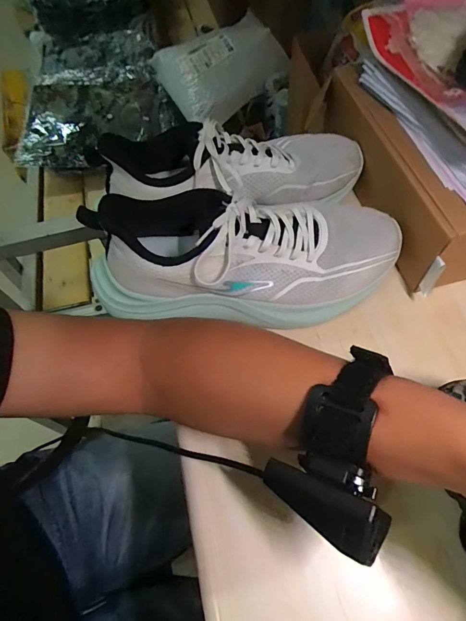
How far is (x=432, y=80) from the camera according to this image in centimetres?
35.5

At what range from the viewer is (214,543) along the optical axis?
28.4 cm

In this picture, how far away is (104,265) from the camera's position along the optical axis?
32.4 cm

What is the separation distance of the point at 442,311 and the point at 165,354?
0.904ft

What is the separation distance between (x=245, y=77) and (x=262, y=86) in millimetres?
66

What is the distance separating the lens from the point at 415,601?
0.852ft

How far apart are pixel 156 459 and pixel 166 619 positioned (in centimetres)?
18.3

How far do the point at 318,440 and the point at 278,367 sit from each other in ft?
0.15

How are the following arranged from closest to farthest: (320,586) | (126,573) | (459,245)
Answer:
(320,586)
(459,245)
(126,573)

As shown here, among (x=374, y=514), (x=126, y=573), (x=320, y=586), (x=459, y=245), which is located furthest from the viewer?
(x=126, y=573)

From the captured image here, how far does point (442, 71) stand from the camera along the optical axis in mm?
356

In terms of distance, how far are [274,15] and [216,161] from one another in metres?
1.13

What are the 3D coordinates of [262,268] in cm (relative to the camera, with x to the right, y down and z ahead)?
(2.5, -3.6, 32.4)

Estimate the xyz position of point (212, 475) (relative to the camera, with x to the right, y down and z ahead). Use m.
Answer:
(-0.016, 0.133, 0.302)

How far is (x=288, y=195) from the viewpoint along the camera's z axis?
37.8cm

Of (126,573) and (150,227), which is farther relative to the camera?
(126,573)

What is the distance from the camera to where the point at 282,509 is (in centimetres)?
28.8

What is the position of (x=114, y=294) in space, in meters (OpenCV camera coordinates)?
(-0.106, -0.014, 0.333)

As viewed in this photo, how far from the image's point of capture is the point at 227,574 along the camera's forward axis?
0.897 ft

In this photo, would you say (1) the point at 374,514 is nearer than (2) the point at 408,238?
Yes

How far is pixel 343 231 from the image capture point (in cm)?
34.7

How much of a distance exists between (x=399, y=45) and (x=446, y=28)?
0.04 m

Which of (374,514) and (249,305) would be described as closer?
(374,514)
